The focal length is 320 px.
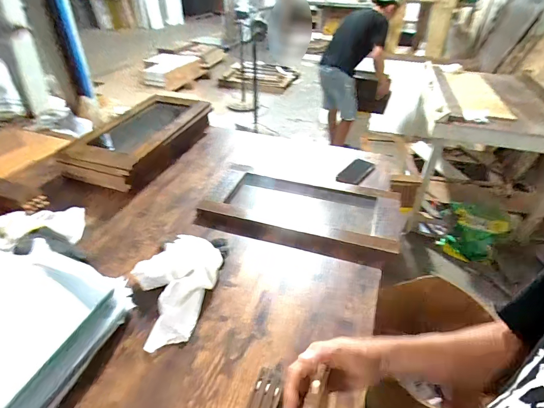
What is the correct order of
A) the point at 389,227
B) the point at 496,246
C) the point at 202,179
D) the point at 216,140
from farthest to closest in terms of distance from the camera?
the point at 496,246
the point at 216,140
the point at 202,179
the point at 389,227

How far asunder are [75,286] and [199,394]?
306 mm

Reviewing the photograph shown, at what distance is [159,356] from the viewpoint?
613mm

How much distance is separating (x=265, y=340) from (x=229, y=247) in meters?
0.27

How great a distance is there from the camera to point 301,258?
0.83 meters

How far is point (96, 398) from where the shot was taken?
1.859ft

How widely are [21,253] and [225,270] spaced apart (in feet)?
1.52

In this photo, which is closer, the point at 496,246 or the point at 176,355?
the point at 176,355

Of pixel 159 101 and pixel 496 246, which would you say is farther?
pixel 496 246

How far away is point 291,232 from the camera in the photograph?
0.86 meters

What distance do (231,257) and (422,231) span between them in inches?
79.87

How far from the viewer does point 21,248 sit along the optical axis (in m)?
0.74

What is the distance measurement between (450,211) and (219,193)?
176.4 cm

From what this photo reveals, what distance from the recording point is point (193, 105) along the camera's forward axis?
4.541 ft

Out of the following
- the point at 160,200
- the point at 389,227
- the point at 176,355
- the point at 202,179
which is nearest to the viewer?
the point at 176,355

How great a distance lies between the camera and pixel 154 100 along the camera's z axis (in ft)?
4.58

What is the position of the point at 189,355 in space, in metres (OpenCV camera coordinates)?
(-0.158, 0.290, 0.620)

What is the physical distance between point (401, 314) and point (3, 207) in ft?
4.75

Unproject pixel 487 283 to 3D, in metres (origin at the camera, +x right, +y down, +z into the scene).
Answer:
(1.312, 0.481, 1.970)

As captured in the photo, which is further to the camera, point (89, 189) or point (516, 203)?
point (516, 203)

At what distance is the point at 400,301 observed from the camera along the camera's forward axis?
135.6cm

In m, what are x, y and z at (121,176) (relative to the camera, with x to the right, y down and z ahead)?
(-0.478, -0.086, 1.029)

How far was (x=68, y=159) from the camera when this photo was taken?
1049 mm
